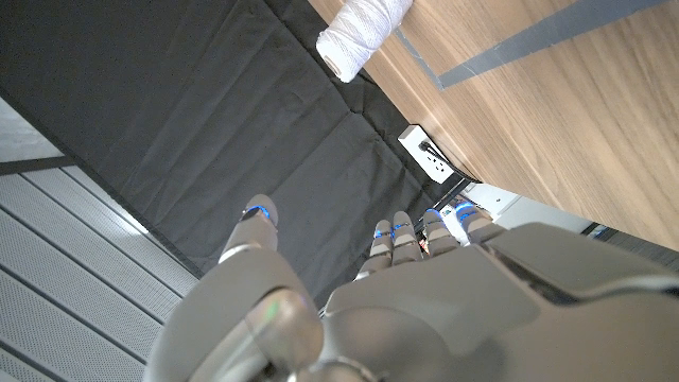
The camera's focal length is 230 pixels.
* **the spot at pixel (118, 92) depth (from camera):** 71.8 centimetres
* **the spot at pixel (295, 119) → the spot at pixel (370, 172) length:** 26.7 centimetres
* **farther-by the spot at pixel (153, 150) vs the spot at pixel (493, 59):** 54.3 centimetres
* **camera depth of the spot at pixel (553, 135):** 22.3 centimetres
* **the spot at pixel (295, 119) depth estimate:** 69.6 centimetres
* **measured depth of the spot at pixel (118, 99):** 72.3 centimetres
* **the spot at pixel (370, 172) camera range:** 71.3 centimetres
